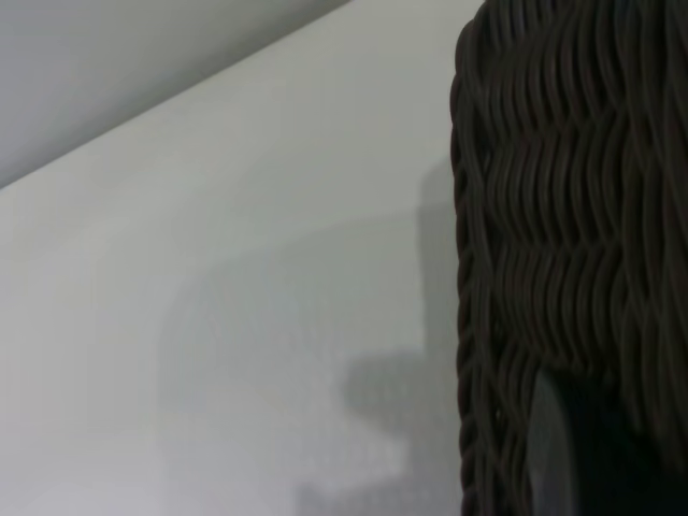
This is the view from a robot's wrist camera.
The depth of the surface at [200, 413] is 0.313 meters.
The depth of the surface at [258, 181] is 0.339 meters.
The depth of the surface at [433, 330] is 0.305 meters.
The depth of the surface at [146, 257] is 0.338 meters.
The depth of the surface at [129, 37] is 0.334 meters.
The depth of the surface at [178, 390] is 0.317 meters.
